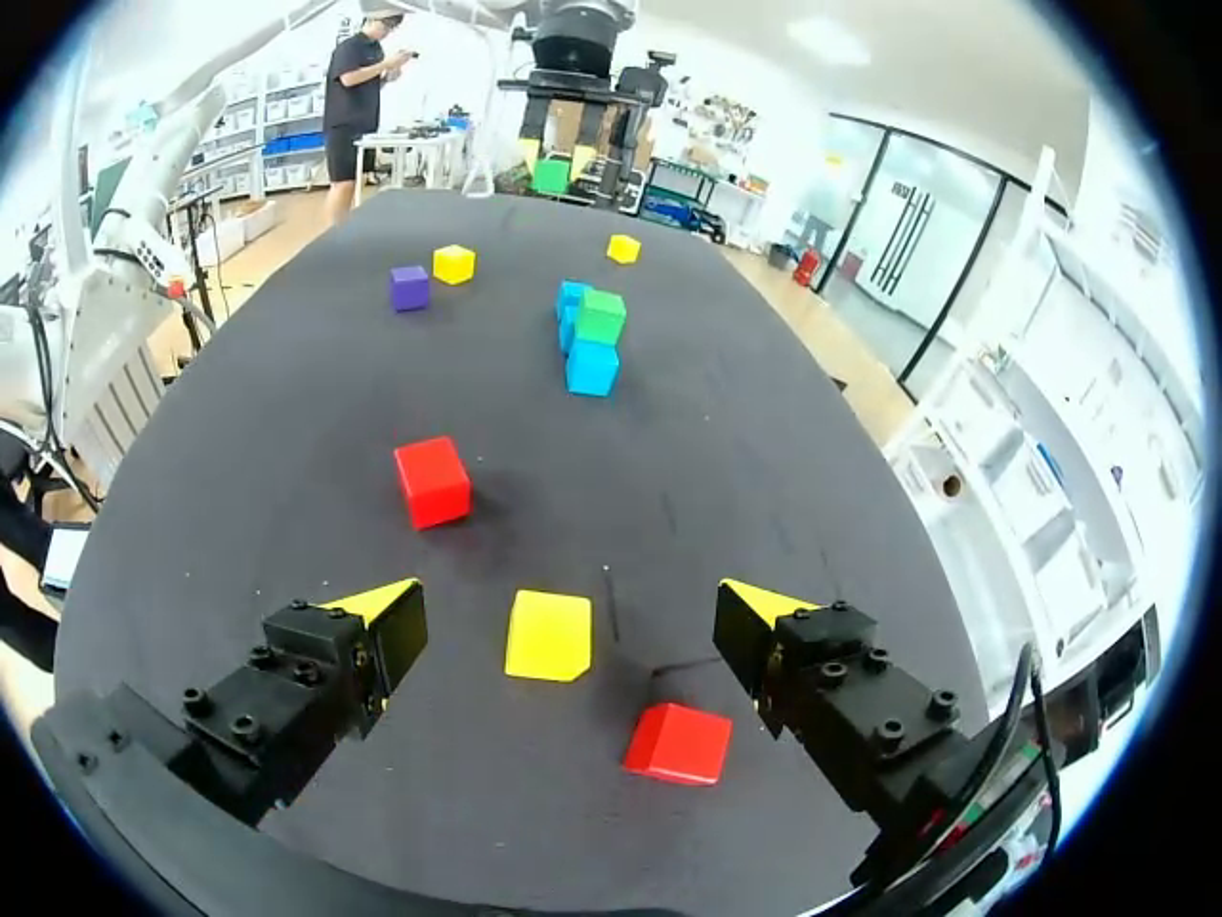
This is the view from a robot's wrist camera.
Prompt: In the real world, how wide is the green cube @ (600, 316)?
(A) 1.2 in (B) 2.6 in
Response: (A)

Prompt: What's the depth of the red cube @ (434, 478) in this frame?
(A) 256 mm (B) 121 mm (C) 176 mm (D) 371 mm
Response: (C)

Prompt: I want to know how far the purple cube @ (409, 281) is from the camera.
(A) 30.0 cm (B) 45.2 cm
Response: (A)

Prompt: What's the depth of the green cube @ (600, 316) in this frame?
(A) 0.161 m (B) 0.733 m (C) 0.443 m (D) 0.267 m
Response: (D)

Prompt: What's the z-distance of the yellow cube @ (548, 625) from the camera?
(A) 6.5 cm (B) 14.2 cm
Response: (B)

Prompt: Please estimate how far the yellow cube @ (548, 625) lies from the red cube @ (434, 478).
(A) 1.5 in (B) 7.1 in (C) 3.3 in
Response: (C)

